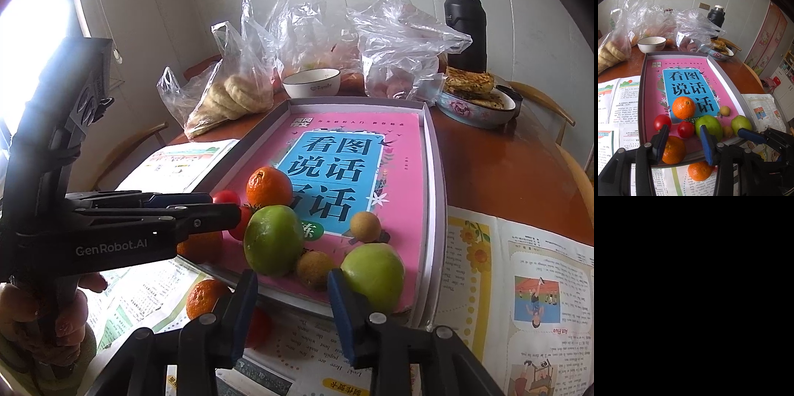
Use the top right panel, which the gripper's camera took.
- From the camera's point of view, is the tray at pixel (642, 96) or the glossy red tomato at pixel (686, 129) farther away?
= tray
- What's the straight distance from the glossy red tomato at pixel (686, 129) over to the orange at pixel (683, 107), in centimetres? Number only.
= 3.5
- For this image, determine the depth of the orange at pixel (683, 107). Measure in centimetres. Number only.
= 14.6
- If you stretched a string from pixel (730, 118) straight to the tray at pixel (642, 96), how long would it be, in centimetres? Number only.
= 20.1
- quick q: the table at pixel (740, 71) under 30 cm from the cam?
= no
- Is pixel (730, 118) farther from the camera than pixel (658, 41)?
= no
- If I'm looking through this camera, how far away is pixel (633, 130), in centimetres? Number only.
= 13.7
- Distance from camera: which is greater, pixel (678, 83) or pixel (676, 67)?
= pixel (676, 67)
